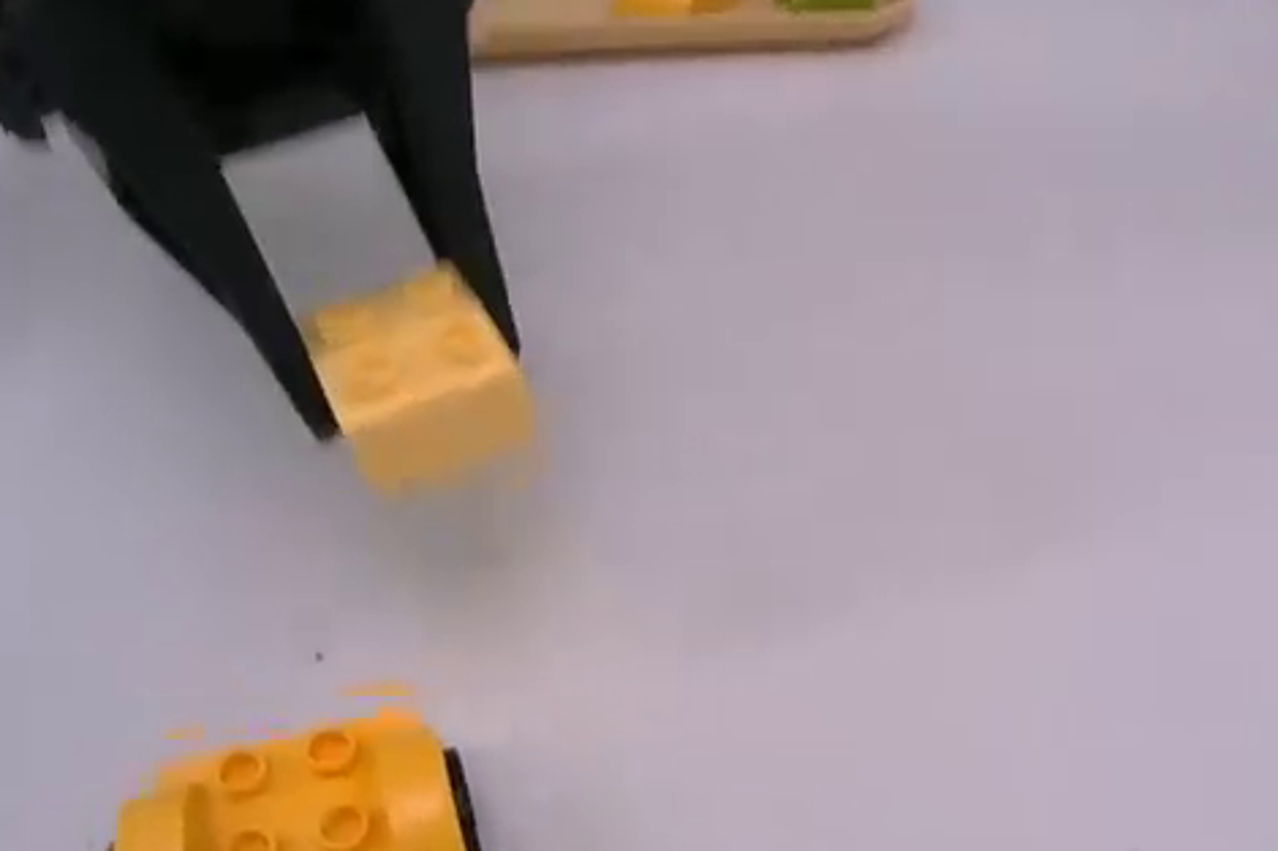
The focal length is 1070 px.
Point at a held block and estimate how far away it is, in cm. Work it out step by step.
Pixel: (420, 381)
Endpoints: (336, 413), (505, 345)
Size in the image = sqrt((505 - 336)^2 + (413 - 345)^2) = 182 px
Actual size ≈ 3.2 cm
Distance from the camera = focal length * actual size / size in the image = 1070 * 3.2 / 182 = 18.8 cm
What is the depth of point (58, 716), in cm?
22.2
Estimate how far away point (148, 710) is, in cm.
22.4
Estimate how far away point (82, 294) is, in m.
0.304
